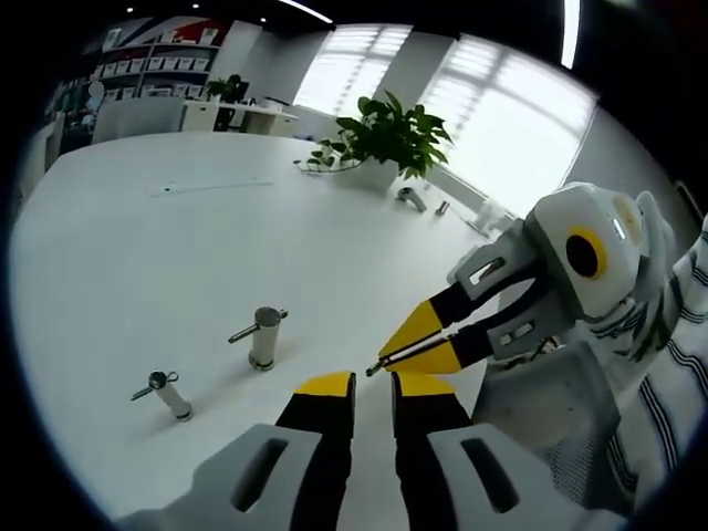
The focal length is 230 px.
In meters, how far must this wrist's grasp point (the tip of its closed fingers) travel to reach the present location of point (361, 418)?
0.10

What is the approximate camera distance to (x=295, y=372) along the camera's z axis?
0.639ft

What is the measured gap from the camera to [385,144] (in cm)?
67.1

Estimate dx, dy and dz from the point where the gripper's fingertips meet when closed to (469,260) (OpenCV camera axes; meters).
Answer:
(0.060, -0.065, 0.023)

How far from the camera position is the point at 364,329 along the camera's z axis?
0.913ft

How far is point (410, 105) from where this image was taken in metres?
2.13

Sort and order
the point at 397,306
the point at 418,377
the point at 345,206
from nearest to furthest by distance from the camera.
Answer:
the point at 418,377
the point at 397,306
the point at 345,206

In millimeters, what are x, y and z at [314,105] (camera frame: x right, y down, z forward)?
(-844, -2551, 2906)

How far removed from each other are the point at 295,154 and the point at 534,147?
7.177 feet

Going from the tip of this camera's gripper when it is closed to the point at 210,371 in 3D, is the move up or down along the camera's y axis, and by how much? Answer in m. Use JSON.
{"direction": "down", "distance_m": 0.027}

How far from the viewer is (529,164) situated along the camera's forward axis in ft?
5.63

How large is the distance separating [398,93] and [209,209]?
274.8 cm

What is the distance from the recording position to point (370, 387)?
21.5cm

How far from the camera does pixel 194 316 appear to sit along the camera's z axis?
18.1cm

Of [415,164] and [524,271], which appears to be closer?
[524,271]

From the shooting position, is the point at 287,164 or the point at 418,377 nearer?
the point at 418,377

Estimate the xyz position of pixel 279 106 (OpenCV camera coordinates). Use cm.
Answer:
(-133.4, -242.8, 266.6)

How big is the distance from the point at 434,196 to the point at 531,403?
127.0 cm

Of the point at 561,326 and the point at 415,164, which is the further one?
the point at 415,164

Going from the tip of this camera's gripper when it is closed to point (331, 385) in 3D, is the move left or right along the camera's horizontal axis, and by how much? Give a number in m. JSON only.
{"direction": "left", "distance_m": 0.020}

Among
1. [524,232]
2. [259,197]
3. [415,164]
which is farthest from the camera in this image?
[415,164]

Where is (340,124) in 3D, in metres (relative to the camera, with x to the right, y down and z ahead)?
(-0.100, -0.502, 0.690)

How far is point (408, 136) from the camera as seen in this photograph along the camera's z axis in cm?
66.1

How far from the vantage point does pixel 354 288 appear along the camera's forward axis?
1.087 feet

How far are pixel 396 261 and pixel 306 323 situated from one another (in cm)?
24.7

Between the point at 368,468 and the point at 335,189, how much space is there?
63.4 centimetres
